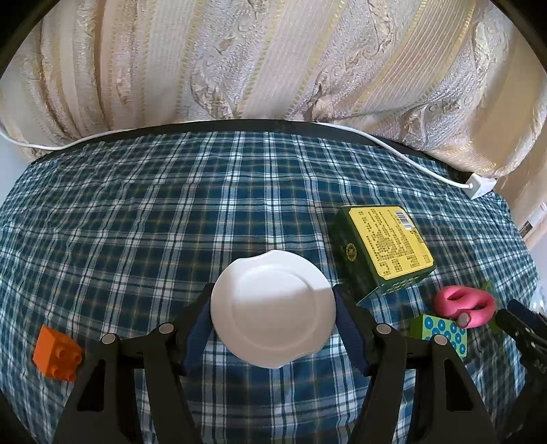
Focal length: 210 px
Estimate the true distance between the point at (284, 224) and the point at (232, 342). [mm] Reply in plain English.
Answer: It comes to 104 millimetres.
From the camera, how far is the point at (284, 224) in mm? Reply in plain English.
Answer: That's 170 millimetres.
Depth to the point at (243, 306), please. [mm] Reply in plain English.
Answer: 100 millimetres or so.
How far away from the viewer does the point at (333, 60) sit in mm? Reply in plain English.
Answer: The camera is 202 millimetres from the point at (333, 60).
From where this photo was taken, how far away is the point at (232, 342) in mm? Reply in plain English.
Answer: That's 89 millimetres.
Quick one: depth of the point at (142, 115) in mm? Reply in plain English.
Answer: The camera is 252 millimetres from the point at (142, 115).
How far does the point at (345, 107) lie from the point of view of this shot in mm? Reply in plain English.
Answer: The depth is 263 millimetres.
